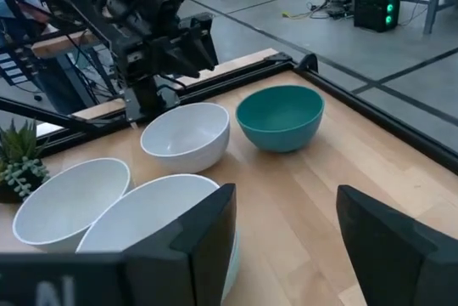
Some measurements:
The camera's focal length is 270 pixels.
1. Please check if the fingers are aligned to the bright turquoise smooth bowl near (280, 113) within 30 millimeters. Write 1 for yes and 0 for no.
0
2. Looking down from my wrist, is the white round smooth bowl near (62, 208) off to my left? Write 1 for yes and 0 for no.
1
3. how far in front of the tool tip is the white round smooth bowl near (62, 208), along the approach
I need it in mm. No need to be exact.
249 millimeters
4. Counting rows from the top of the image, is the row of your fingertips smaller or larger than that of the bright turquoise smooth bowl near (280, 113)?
larger
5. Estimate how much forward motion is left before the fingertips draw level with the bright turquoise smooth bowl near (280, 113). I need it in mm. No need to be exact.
435 millimeters
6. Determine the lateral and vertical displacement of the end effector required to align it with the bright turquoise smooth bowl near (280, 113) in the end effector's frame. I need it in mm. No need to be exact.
right 21 millimeters, down 61 millimeters
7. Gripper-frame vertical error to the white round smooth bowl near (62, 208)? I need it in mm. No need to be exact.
down 163 millimeters
